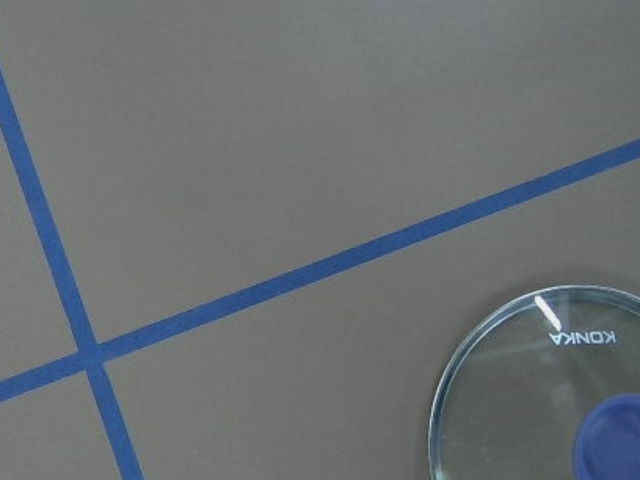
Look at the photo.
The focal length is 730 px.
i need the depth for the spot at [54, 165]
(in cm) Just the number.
38.7
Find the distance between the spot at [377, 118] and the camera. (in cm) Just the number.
41.5
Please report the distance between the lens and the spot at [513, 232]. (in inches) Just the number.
16.4
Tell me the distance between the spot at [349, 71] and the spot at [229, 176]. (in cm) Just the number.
9.2
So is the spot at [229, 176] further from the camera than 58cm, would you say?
no
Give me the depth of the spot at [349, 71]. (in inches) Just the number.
16.4
